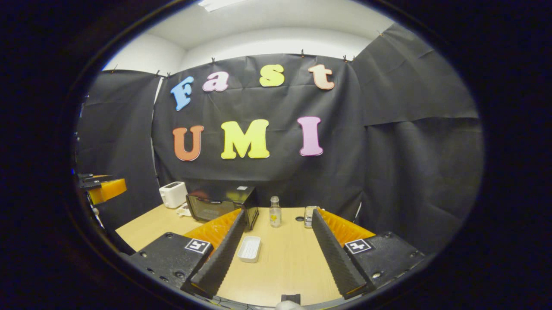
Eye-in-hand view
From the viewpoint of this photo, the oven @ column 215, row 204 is 0.57 m away.
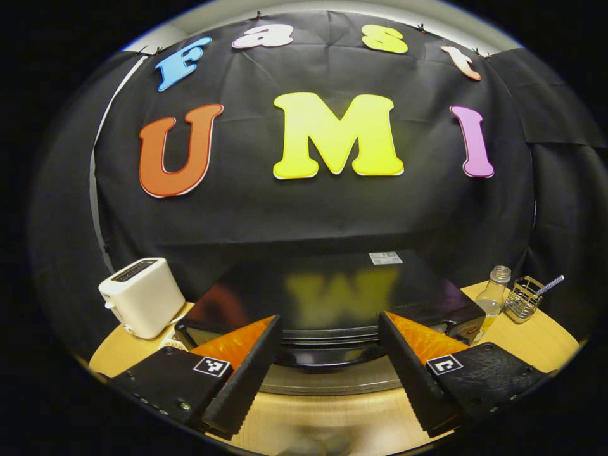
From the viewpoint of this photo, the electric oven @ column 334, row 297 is 0.20 m away.
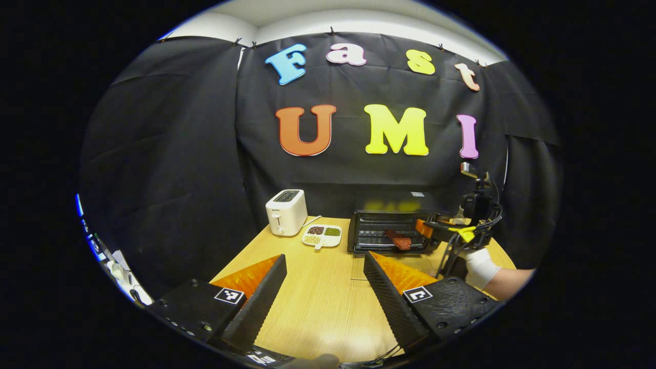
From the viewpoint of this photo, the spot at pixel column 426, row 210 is 0.44 m away.
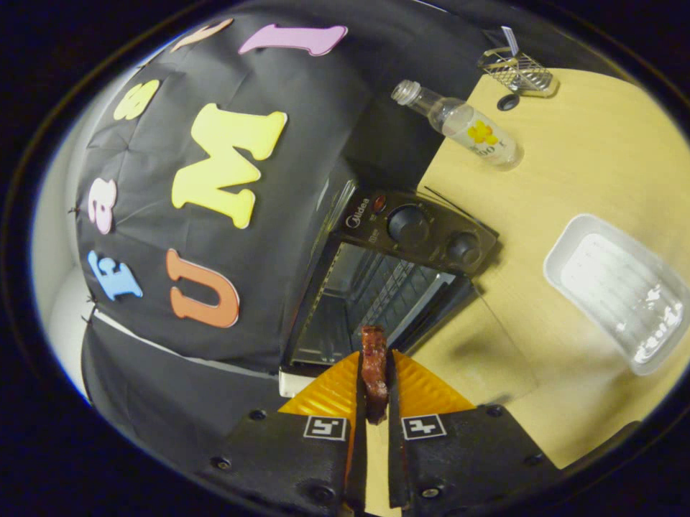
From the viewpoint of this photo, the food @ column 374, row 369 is 0.10 m away.
